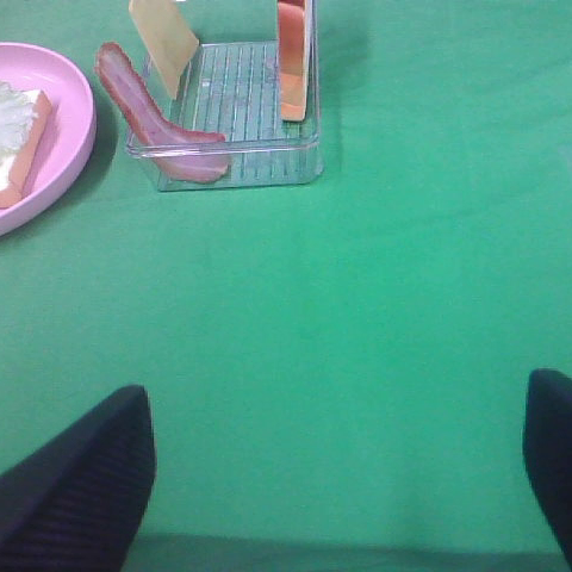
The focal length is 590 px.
Which border of the frame, right or left, lies nearest the bacon strip located at (126, 88)?
Left.

Which way should the bacon strip located at (126, 88) be pushed to move it toward the nearest side edge of the photo, left or right?
Left.

